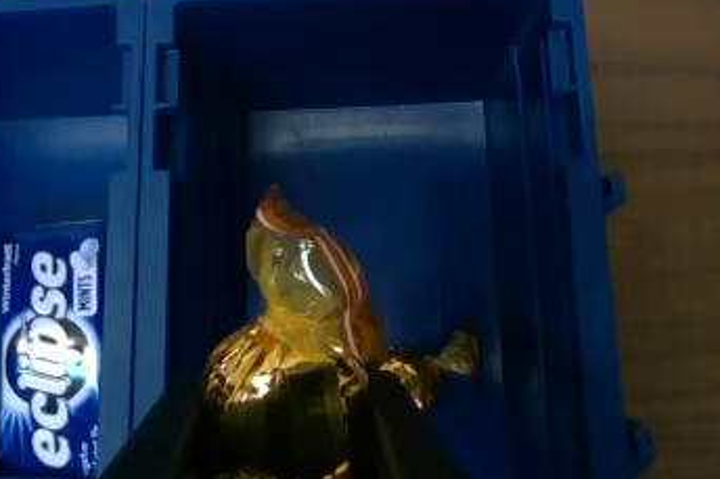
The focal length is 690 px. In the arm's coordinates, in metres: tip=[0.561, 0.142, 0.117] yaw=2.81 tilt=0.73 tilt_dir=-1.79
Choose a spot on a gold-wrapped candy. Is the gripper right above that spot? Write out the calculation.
Gold-wrapped candy: pixel (302, 356)
Where the gripper would land: (302, 373)
Error right in the image ≈ 0.000 m
Error up in the image ≈ 0.003 m
Image right, in the arm's axes = (cos(yaw), sin(yaw)) = (cos(2.81), sin(2.81)) = (-0.946, 0.326)
Image up, in the arm's axes = (-sin(yaw), cos(yaw)) = (-0.326, -0.946)
Move = error right × image right + error up × image up = 0.000 × (-0.946, 0.326) + 0.003 × (-0.326, -0.946) = (-0.001, -0.003) m
Target = tip + move = (0.561, 0.142) + (-0.001, -0.003) = (0.560, 0.139) m
Distance to move = √((-0.001)² + (-0.003)²) = 0.003 m
Lined up (within 0.02 m)? 0.003 < 0.02, so yes
